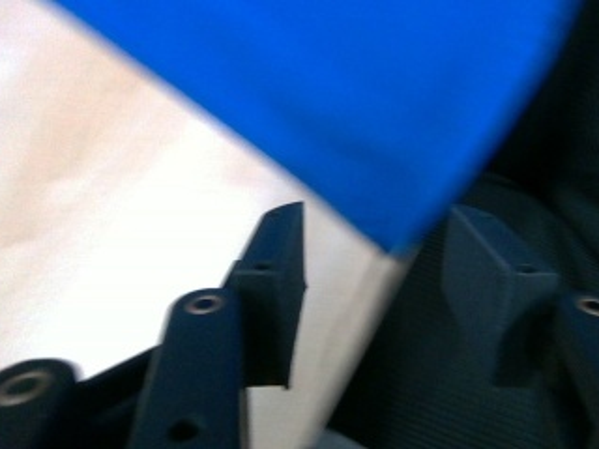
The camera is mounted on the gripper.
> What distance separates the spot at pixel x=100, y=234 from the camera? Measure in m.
Its depth is about 0.156 m.
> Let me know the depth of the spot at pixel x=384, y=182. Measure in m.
Its depth is about 0.136 m.
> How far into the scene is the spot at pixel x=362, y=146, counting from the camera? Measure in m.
It's about 0.141 m away.
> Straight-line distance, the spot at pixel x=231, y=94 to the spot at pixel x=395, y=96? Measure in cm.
Straight line: 6.2 cm.
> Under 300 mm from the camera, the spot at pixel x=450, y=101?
Yes
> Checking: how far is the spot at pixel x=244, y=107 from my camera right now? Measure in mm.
It's about 154 mm away.
